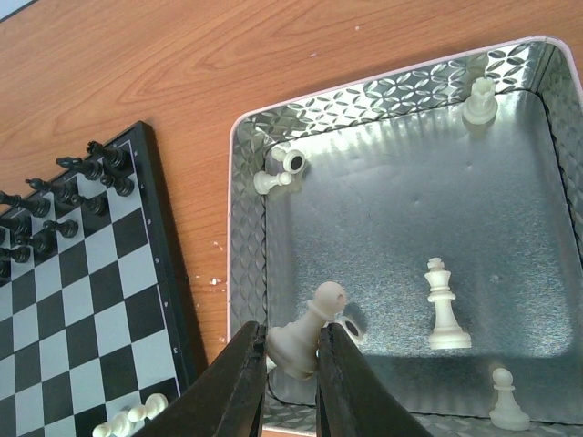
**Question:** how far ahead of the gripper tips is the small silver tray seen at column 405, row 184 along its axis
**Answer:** 12.8 centimetres

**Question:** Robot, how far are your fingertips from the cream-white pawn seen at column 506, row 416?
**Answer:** 12.8 centimetres

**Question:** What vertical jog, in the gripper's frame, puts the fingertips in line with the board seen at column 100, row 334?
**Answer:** Down: 12.7 centimetres

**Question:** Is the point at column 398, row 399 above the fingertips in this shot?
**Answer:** No

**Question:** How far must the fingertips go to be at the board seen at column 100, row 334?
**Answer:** 22.7 centimetres

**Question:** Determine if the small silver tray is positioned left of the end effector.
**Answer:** No

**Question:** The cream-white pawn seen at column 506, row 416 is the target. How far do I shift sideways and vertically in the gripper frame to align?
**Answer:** Right: 9.5 centimetres and down: 8.0 centimetres

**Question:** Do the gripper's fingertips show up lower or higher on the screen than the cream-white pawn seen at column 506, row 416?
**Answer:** Higher

